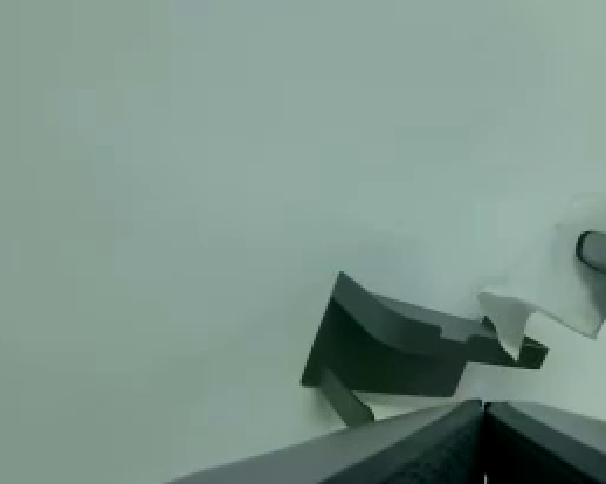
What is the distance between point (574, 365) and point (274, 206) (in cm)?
47.8

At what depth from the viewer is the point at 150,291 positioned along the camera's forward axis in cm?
24.7

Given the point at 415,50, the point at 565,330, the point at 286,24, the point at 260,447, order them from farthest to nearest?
the point at 565,330
the point at 260,447
the point at 415,50
the point at 286,24

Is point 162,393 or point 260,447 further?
point 260,447

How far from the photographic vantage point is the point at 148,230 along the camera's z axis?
24.1cm

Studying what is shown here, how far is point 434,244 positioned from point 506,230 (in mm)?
93

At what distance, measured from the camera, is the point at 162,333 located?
0.832 feet

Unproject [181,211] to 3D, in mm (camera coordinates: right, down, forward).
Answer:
(-78, -19, 244)

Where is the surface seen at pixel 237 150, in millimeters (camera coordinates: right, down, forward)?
(-44, -59, 245)

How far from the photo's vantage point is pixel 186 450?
27.0cm

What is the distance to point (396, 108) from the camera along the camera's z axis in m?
0.264

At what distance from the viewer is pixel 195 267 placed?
0.827 ft

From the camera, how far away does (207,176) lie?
0.244 m

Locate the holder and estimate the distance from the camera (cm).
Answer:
(403,340), 19.8 cm

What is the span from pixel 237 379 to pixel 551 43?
17.48 inches

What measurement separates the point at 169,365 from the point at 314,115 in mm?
199

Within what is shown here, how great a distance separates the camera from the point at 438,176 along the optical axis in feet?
0.933

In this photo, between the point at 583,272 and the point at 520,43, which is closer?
the point at 583,272
